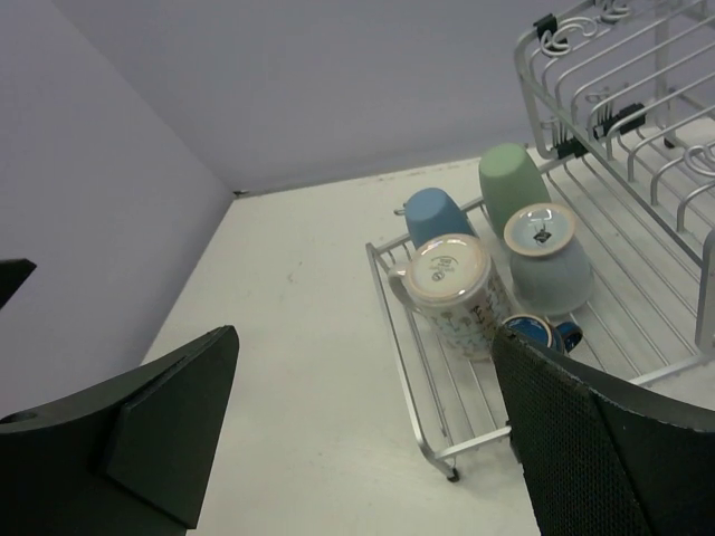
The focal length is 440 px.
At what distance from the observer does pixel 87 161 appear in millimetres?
820

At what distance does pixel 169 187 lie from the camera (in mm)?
961

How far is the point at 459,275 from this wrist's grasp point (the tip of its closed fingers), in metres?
0.274

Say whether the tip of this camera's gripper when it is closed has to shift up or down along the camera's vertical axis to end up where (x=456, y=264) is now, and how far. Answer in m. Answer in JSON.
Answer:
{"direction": "up", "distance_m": 0.028}

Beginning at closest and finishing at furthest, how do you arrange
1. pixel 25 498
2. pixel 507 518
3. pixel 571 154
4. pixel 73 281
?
pixel 25 498
pixel 507 518
pixel 571 154
pixel 73 281

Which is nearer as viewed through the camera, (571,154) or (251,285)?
(571,154)

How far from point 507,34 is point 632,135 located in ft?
0.737

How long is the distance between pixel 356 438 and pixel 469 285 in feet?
0.875

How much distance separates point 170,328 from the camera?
874 mm

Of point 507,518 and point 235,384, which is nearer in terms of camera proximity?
point 507,518

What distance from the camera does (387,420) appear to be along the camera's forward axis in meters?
0.540

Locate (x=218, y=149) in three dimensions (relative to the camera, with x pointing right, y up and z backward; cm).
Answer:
(-33.2, 28.2, -98.2)

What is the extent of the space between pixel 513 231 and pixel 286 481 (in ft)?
1.352

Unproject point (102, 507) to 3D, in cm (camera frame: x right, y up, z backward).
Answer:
(-4.6, -4.0, -7.5)

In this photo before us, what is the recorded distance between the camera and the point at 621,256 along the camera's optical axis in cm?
52.0

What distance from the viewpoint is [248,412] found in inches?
25.72

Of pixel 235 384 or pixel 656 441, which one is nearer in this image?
pixel 656 441

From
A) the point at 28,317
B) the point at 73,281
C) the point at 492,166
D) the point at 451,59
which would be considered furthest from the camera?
the point at 73,281

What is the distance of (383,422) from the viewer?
54.1cm

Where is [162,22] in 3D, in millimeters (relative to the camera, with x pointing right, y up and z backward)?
(-350, 433, -746)

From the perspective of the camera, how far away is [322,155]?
2.973 ft

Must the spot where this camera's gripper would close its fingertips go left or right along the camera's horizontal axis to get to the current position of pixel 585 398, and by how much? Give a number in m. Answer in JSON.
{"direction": "right", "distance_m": 0.044}

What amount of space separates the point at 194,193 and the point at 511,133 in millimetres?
702

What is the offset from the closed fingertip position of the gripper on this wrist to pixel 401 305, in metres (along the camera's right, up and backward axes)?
(0.052, -0.026, -0.483)

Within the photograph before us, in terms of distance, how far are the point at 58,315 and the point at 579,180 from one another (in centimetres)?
88.3

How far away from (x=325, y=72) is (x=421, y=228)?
1.299ft

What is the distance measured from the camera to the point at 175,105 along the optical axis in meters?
0.904
